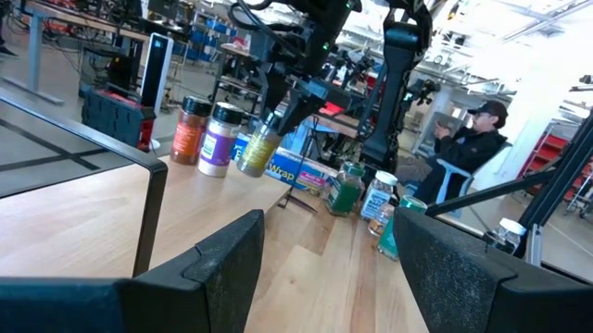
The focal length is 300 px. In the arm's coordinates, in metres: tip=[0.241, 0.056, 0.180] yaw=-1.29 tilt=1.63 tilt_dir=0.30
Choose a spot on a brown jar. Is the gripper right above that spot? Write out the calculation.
Brown jar: pixel (196, 106)
Where the gripper would land: below the image
Gap right in the image ~ -0.160 m
Gap up in the image ~ 0.356 m
Image right, in the arm's axes = (cos(yaw), sin(yaw)) = (cos(-1.29), sin(-1.29)) = (0.277, -0.961)
Image up, in the arm's axes = (-sin(yaw), cos(yaw)) = (0.961, 0.277)
Move = gap right * image right + gap up * image up = -0.160 * (0.277, -0.961) + 0.356 * (0.961, 0.277) = (0.298, 0.252) m
New position = tip + move = (0.241, 0.056) + (0.298, 0.252) = (0.539, 0.308) m
Distance to move = sqrt(0.298**2 + 0.252**2) = 0.390 m
Lined up (within 0.02 m)? 0.390 >= 0.02, so no
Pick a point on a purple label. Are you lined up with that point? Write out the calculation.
Purple label: pixel (219, 143)
Where the gripper would land: below the image
Gap right in the image ~ -0.111 m
Gap up in the image ~ 0.346 m
Image right, in the arm's axes = (cos(yaw), sin(yaw)) = (cos(-1.29), sin(-1.29)) = (0.277, -0.961)
Image up, in the arm's axes = (-sin(yaw), cos(yaw)) = (0.961, 0.277)
Move = gap right * image right + gap up * image up = -0.111 * (0.277, -0.961) + 0.346 * (0.961, 0.277) = (0.302, 0.203) m
New position = tip + move = (0.241, 0.056) + (0.302, 0.203) = (0.543, 0.259) m
Distance to move = sqrt(0.302**2 + 0.203**2) = 0.364 m
Lined up (within 0.02 m)? 0.364 >= 0.02, so no
